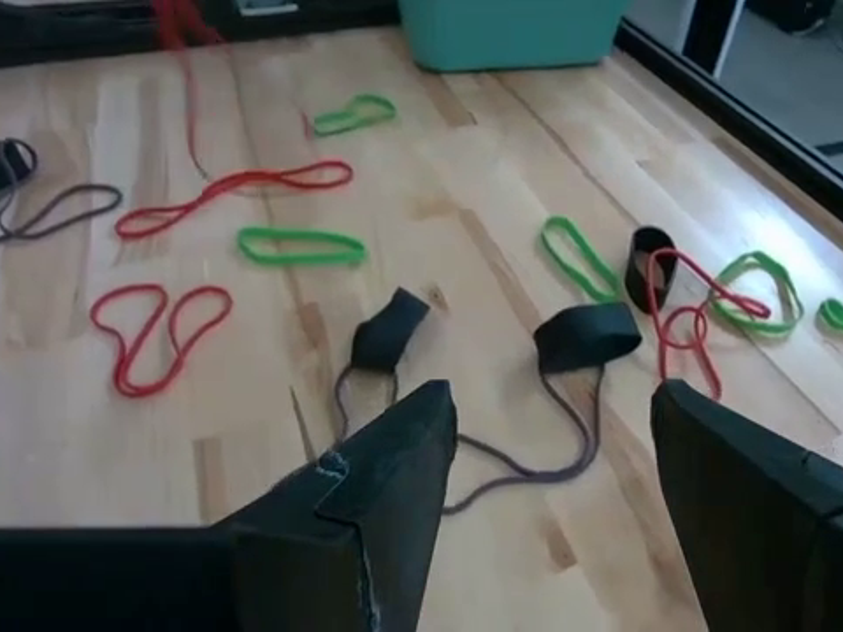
Prompt: What distance is the teal basket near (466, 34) from the robot's fingertips? Answer in cm.
Response: 42.7cm

